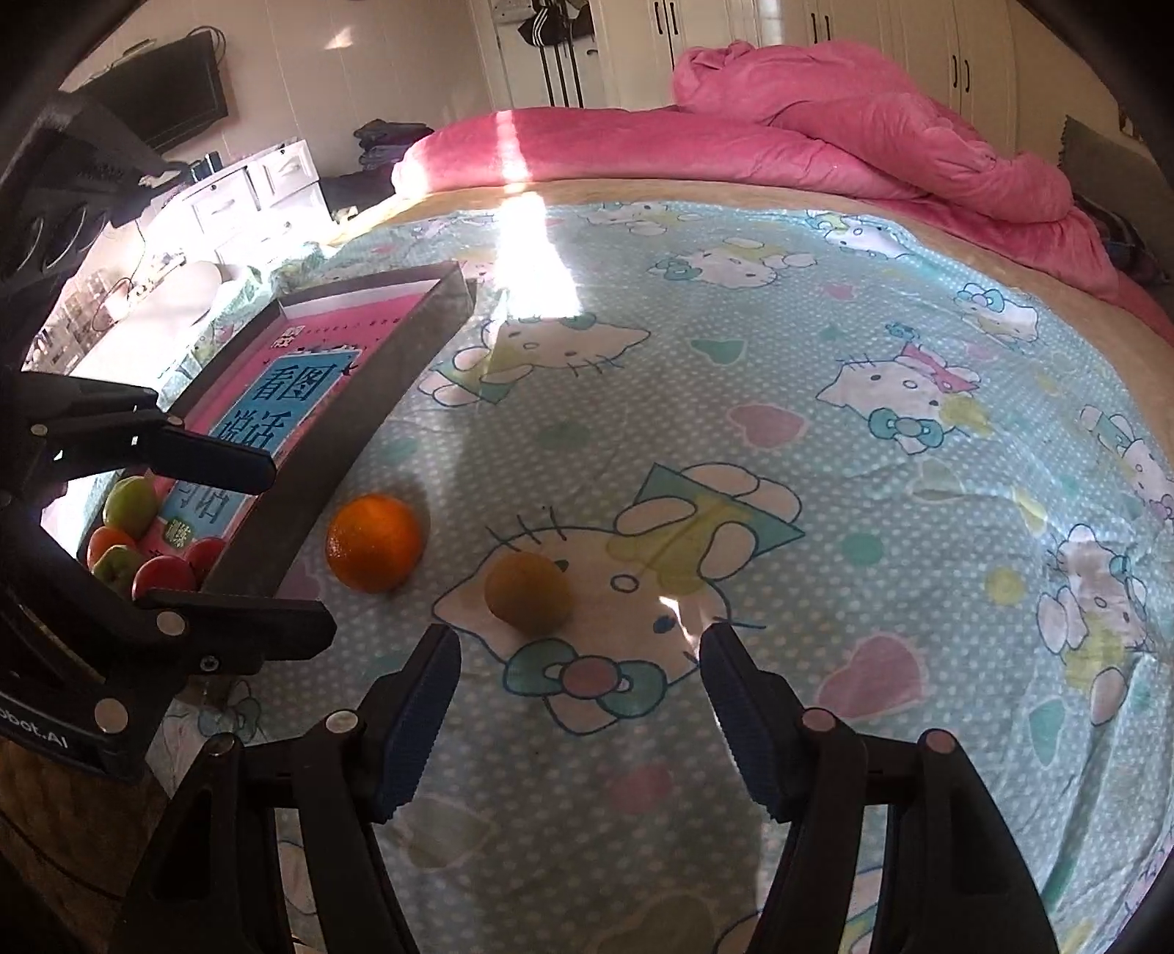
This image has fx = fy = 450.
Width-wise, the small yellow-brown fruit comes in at 31 millimetres.
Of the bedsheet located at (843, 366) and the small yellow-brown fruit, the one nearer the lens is the small yellow-brown fruit.
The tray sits 205 millimetres from the camera.
